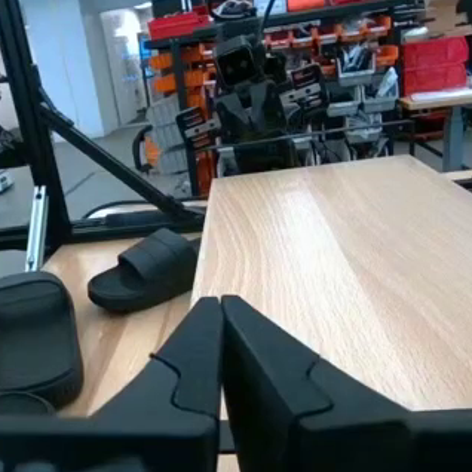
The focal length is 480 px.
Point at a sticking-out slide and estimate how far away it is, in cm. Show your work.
Position in the image: (150, 276)
Edges: (133, 246), (159, 303)
Apparent size = √((159 - 133)² + (303 - 246)²) = 63 px
Physical size ≈ 7.5 cm
Depth = focal length × physical size / apparent size = 480 × 7.5 / 63 = 57.1 cm
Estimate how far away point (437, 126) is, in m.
2.642
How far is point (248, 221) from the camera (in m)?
0.365
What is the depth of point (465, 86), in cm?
207.3
